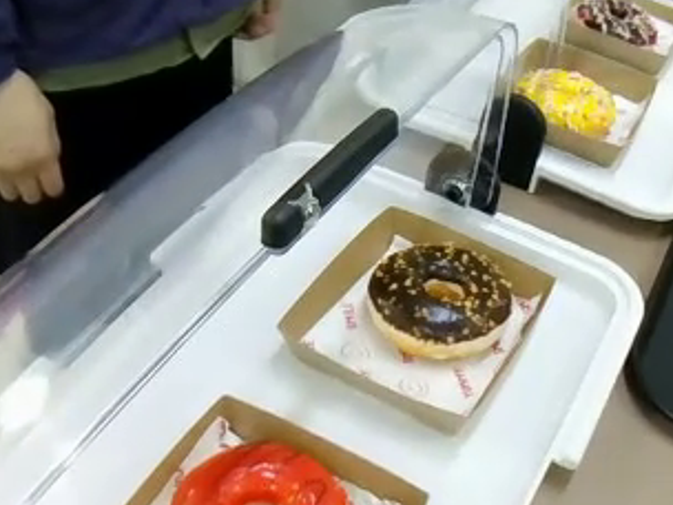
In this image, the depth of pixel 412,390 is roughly 19.0 inches.
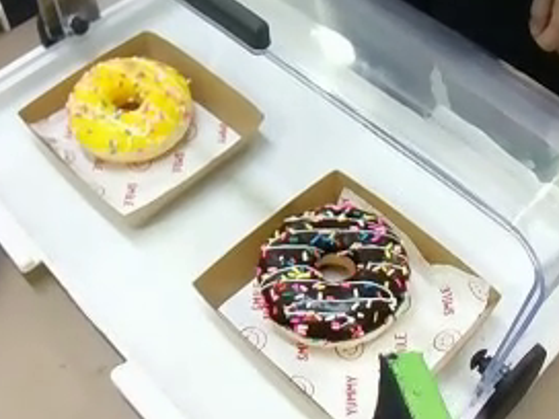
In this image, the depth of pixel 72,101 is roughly 21.1 inches.
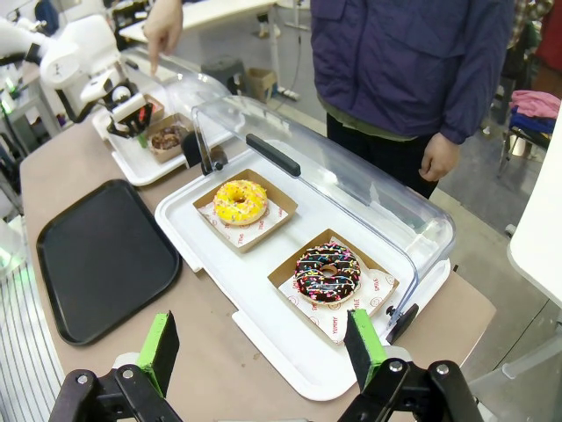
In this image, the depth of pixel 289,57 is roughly 101.7 inches.
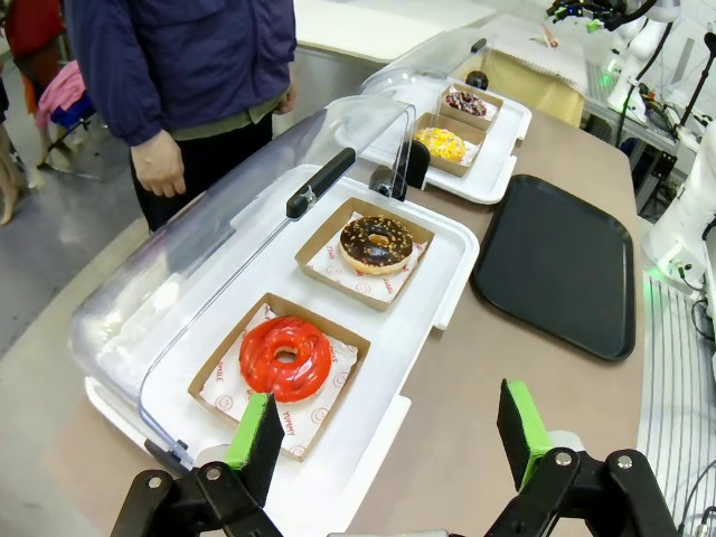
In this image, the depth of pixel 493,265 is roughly 21.7 inches.
